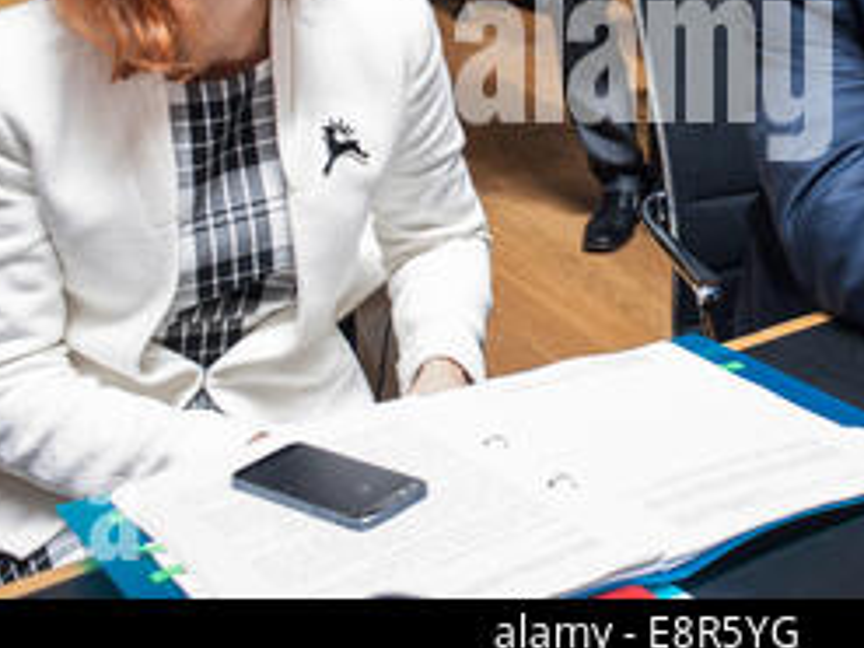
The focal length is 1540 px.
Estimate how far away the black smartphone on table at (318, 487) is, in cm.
101.9
